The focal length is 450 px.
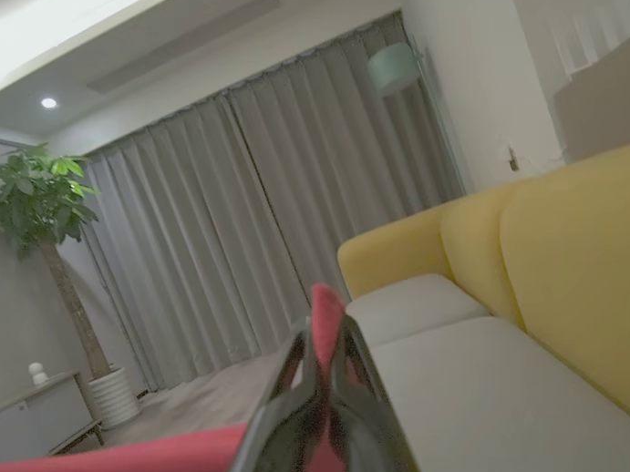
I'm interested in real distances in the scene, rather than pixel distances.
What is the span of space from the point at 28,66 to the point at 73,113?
85.4cm

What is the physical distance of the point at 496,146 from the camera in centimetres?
212.9

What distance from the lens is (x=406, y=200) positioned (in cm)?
339.2

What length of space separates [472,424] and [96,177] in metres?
3.813

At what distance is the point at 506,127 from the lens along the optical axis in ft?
6.199

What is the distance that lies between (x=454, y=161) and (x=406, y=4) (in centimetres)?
108.2

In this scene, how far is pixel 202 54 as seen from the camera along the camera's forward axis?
3.581 m

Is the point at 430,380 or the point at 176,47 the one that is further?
the point at 176,47

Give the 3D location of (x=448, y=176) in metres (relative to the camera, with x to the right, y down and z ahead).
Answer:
(0.972, -0.429, 3.345)

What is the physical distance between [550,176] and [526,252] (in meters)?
0.175

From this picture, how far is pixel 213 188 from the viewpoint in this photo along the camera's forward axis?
362.1 centimetres

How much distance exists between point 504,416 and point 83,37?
3.075m

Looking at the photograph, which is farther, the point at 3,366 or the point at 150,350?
the point at 150,350

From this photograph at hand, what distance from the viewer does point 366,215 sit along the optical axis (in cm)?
343.4

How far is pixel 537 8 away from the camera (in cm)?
143.2

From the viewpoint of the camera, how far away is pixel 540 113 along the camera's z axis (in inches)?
59.26

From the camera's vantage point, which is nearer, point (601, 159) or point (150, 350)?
point (601, 159)

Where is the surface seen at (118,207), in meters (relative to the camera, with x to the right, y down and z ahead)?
(-1.611, -0.228, 3.755)

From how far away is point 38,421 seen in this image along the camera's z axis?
227.3 centimetres

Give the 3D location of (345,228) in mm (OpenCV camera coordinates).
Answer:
(236, -53, 3460)

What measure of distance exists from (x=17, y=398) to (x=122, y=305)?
1.562 m

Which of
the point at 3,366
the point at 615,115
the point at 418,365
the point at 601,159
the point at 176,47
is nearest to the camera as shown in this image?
the point at 601,159

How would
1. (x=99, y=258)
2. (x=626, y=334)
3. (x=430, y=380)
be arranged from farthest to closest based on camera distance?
(x=99, y=258) → (x=430, y=380) → (x=626, y=334)
